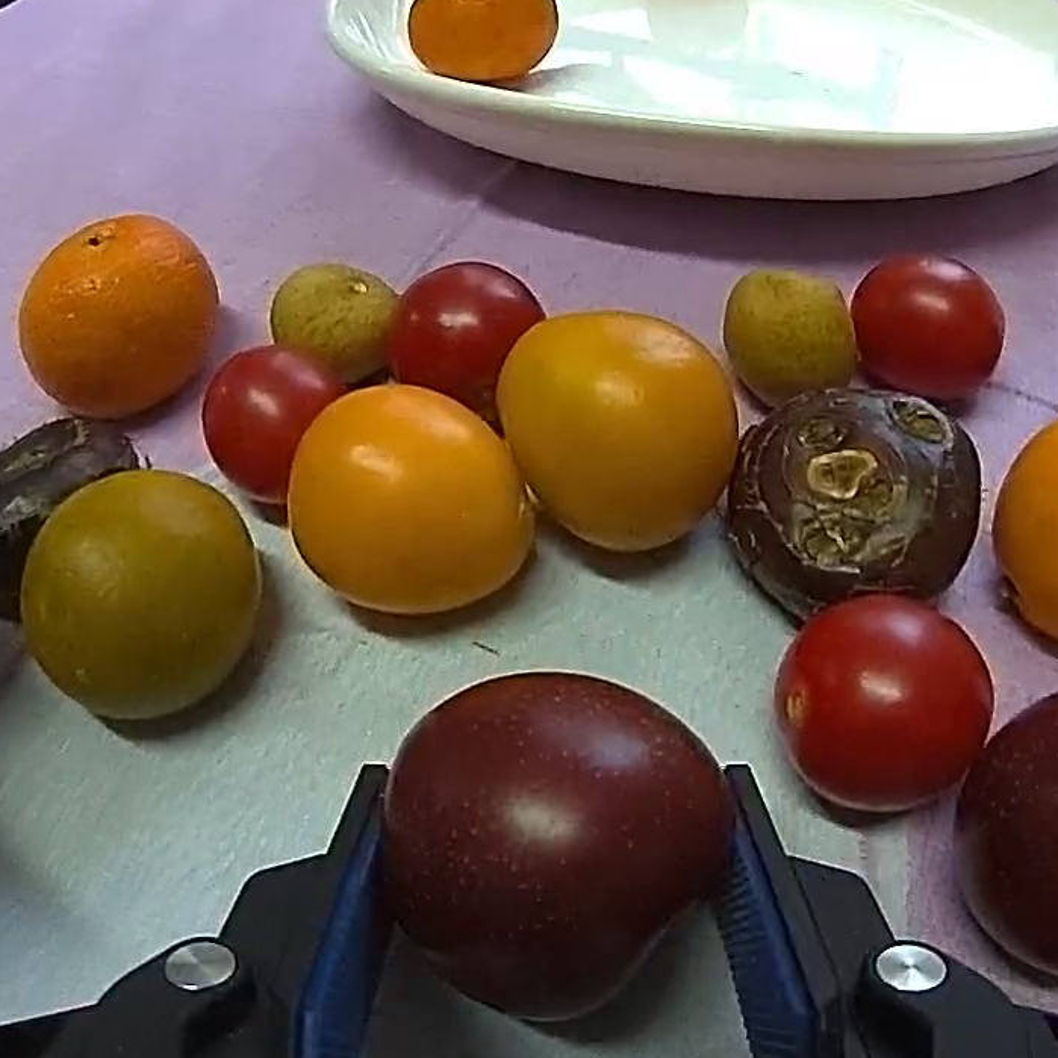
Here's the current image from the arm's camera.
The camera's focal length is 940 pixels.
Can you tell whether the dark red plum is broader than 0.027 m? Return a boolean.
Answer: true
